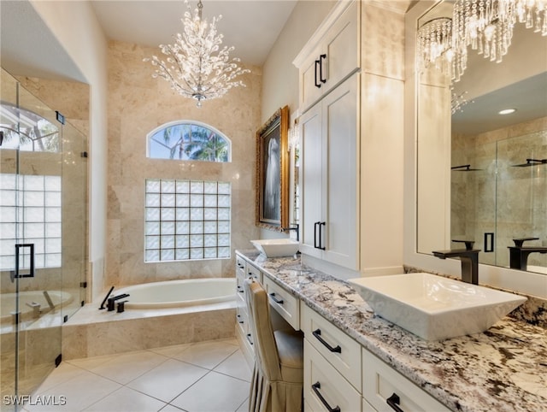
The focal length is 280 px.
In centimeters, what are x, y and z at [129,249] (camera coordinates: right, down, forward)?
(-194, 58, 370)

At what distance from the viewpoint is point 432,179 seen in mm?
1460

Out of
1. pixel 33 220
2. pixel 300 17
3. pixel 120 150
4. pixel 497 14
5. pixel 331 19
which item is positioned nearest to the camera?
pixel 497 14

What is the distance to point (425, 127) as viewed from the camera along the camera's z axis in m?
1.50

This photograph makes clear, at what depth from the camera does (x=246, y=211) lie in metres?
4.21

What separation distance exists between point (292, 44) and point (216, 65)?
1.00 metres

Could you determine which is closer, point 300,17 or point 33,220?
point 33,220

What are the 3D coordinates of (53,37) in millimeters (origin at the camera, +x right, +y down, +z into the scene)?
(-1697, -1302, 2121)

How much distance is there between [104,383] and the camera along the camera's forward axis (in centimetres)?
218

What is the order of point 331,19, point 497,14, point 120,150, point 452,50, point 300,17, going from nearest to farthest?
point 497,14 → point 452,50 → point 331,19 → point 300,17 → point 120,150

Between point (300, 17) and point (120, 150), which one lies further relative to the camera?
point (120, 150)

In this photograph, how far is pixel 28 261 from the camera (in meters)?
2.25

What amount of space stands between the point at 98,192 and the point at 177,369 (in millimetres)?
2182

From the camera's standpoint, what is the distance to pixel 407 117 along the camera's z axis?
5.16 feet

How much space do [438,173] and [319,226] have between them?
747 millimetres

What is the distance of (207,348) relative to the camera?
2734 mm

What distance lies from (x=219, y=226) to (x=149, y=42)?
107 inches

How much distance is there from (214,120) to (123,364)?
125 inches

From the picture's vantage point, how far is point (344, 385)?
103 cm

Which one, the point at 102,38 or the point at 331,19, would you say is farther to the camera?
the point at 102,38

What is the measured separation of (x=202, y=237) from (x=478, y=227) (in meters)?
3.54

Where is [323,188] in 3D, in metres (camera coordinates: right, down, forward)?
(0.33, -0.11, 1.79)

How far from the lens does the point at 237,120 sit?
13.7 ft
